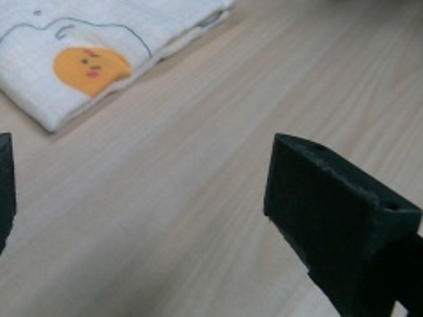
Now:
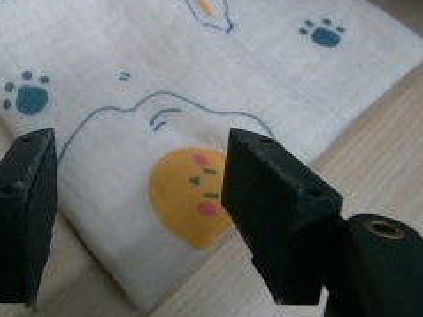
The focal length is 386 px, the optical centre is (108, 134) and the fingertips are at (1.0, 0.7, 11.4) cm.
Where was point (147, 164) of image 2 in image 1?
[53, 53]
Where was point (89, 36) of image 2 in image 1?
out of view
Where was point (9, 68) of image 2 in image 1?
out of view
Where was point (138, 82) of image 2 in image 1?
[47, 14]
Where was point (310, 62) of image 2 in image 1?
[165, 1]
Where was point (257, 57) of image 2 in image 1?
[129, 0]
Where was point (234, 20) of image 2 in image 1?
out of view
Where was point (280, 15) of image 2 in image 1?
out of view
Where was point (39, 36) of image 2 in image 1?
out of view
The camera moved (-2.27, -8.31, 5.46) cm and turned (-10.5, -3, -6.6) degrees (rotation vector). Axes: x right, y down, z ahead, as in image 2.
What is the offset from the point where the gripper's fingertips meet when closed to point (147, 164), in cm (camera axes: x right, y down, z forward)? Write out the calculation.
Same point in image 1: (53, 53)
Lens distortion: small
With the camera's turn undone = (53, 53) rotated by (10.5, 3, 6.6) degrees = (85, -29)
Parallax in y = -29 - 164 = -193 px
Pixels from centre = -29 - 134 = -163 px
Depth = (focal length · move down - pixels from centre · move ahead) / parallax = (386 · (-8.31) - (-163) · 5.46) / (-193) = (-3207.66 - (-889.98)) / (-193) = -2317.68 / (-193) = 12.0 cm
Right of the camera = (x - centre x) · depth / focal length = (147 - 108) · 12.0 / 386 = 1.2 cm
Down from the camera = (y - centre y) · depth / focal length = (164 - 134) · 12.0 / 386 = 0.9 cm
Offset = (right, down, depth) - fingertips = (1.2, 0.9, 12.0) - (1.0, 0.7, 11.4) = (0.2, 0.2, 0.6) cm
Would the fingertips close on that exact spot? maybe
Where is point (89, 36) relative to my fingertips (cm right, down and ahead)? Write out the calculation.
Same point in image 1: out of view, so can't triangulate
Depth by eye ≈ 13.8 cm
Right of the camera = (x - centre x) · depth / focal length = (89 - 108) · 13.8 / 386 = -0.7 cm
Down from the camera = (y - centre y) · depth / focal length = (36 - 134) · 13.8 / 386 = -3.5 cm
Offset = (right, down, depth) - fingertips = (-0.7, -3.5, 13.8) - (1.0, 0.7, 11.4) = (-1.7, -4.2, 2.4) cm
Would the fingertips close on that exact spot? no
